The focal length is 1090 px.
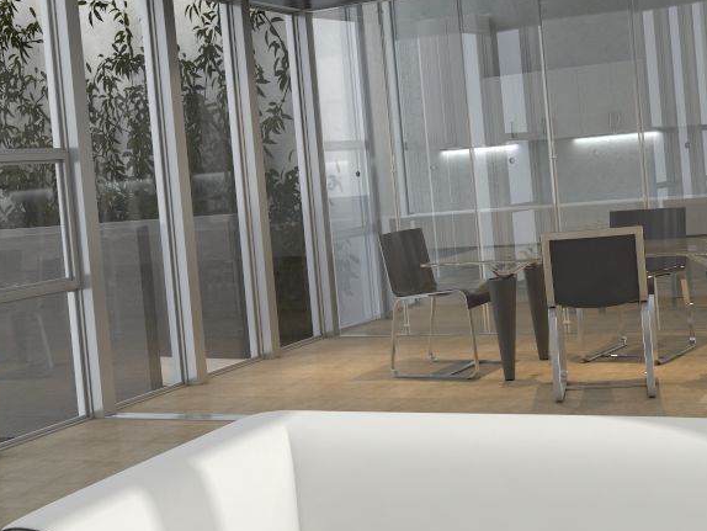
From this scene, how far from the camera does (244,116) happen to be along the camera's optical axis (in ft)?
26.9

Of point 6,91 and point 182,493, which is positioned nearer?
point 182,493

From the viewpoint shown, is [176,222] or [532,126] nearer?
[176,222]

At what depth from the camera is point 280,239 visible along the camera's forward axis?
867cm

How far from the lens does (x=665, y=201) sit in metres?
7.68

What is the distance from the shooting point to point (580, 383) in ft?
20.7

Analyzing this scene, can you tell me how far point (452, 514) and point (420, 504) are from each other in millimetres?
82

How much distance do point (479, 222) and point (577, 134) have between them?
3.42 ft

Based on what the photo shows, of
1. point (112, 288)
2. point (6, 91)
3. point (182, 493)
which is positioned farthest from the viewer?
point (112, 288)

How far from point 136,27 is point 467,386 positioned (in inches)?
126

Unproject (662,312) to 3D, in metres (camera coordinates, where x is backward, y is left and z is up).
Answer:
(-7.80, -2.23, -0.34)

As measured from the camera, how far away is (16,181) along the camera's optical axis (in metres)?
6.33

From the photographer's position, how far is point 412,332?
8.74 meters

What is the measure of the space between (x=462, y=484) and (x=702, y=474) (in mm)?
540

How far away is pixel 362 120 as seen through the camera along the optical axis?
28.7ft

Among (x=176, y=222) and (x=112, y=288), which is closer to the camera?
(x=112, y=288)

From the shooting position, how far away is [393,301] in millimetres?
8794

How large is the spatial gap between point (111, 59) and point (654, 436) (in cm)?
544

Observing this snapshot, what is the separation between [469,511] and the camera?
2.48 meters

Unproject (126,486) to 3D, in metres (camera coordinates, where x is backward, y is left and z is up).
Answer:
(-2.37, 0.47, -0.46)

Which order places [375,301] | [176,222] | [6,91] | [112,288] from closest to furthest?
[6,91] → [112,288] → [176,222] → [375,301]

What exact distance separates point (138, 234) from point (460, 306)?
265 cm

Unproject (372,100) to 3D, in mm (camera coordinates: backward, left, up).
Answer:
(-8680, -152, 1319)
